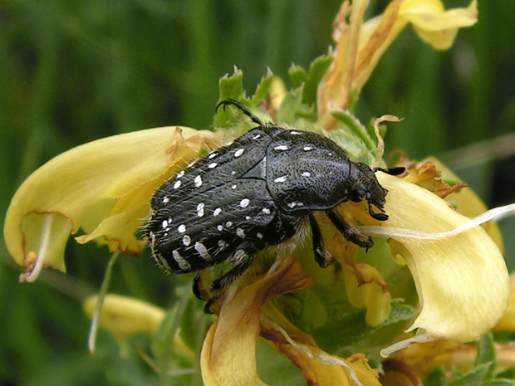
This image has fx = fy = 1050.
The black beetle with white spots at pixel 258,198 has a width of 0.7 cm.
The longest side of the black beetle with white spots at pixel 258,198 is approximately 1.2 cm.
